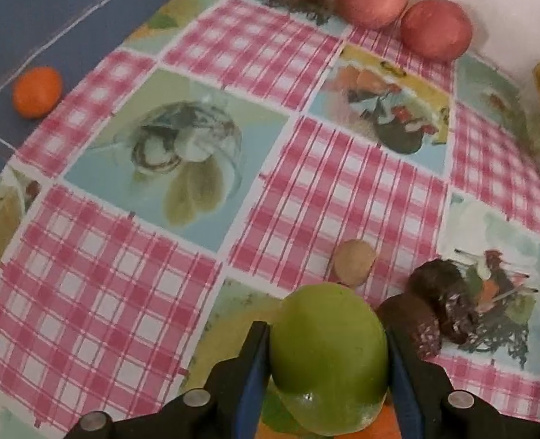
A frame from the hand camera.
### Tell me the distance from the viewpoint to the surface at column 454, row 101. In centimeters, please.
~30.3 centimeters

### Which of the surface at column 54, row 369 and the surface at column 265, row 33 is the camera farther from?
The surface at column 265, row 33

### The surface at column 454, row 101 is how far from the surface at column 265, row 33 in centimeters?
~19.3 centimeters

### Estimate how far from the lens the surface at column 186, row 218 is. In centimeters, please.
~20.2 centimeters

